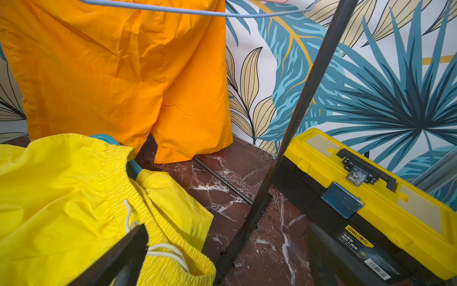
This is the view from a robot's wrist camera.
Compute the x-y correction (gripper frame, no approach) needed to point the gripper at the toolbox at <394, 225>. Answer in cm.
33.0 right and 19.0 down
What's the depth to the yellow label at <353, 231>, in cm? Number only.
38.0
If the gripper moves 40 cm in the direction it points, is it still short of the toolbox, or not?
No
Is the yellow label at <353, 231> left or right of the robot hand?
right
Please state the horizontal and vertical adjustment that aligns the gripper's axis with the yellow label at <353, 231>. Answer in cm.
30.3 right and 26.1 down
